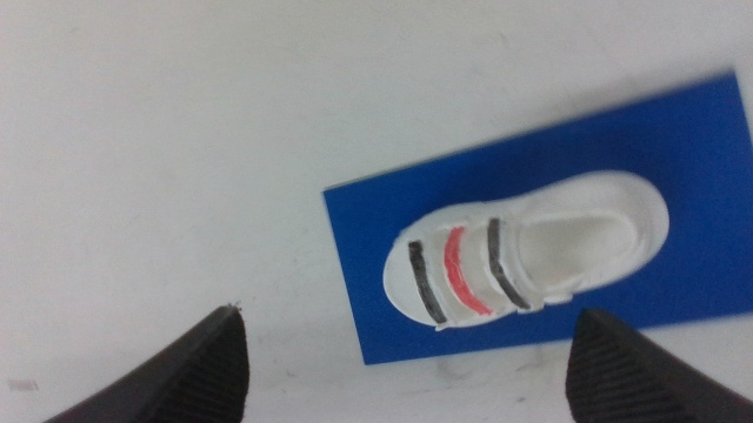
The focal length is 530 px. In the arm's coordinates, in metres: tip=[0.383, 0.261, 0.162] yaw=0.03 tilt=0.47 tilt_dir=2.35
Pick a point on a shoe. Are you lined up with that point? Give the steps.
Shoe: at (492, 259)
Spot straight below the gripper: (479, 286)
Error right in the image ≈ 0.005 m
Error up in the image ≈ 0.012 m
Image right, in the arm's axes = (cos(yaw), sin(yaw)) = (cos(0.03), sin(0.03)) = (1.000, 0.030)
Image up, in the arm's axes = (-sin(yaw), cos(yaw)) = (-0.030, 1.000)
Move = error right · image right + error up · image up = 0.005 · (1.000, 0.030) + 0.012 · (-0.030, 1.000) = (0.005, 0.012) m
Goal = tip + move = (0.383, 0.261) + (0.005, 0.012) = (0.388, 0.273) m
Distance to move = √(0.005² + 0.012²) = 0.013 m
Lined up (within 0.02 m)? 0.013 < 0.02, so yes
